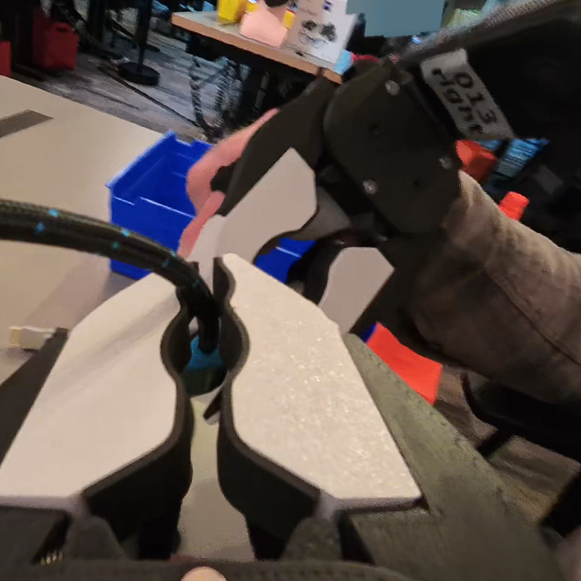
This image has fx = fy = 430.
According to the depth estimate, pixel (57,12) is 310 centimetres from the camera.
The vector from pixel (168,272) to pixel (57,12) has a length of 413 centimetres.
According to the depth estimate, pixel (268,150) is 17 centimetres from the camera.
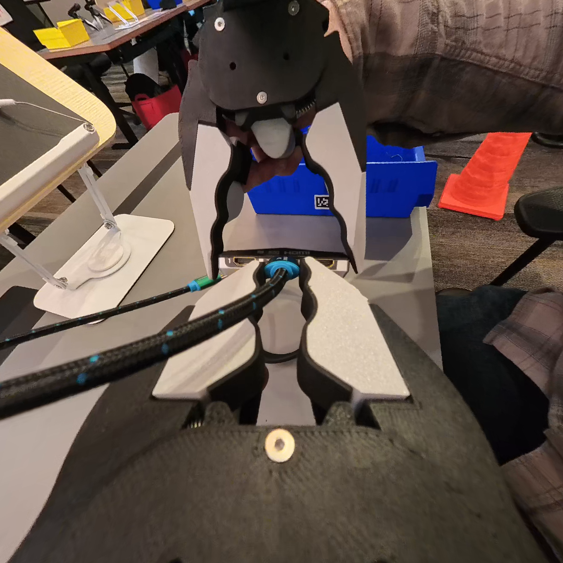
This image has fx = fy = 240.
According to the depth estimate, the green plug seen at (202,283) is 20 centimetres from the camera.
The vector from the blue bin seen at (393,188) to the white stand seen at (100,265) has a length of 49 centimetres.
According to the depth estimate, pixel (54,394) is 4 centimetres from the camera.
